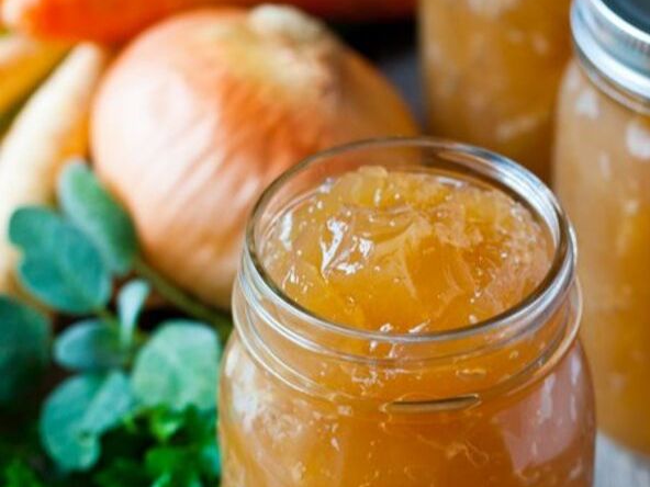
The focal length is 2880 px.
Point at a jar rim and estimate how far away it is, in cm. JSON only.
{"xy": [447, 163], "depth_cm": 67.6}
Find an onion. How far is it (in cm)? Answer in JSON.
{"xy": [226, 127], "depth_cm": 79.2}
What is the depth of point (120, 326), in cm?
77.1
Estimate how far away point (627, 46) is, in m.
0.701
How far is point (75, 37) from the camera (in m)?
0.869
